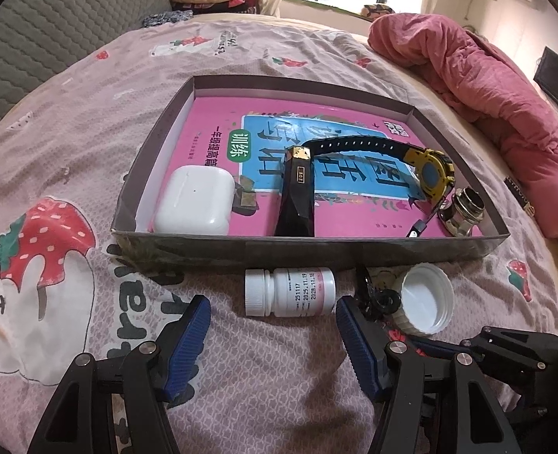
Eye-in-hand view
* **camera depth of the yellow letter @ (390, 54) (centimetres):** Not in view.
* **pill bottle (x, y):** (291, 291)
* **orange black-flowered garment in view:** No.
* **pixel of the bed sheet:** (85, 133)
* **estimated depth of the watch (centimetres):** 17.7
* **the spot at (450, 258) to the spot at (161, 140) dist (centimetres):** 24.8
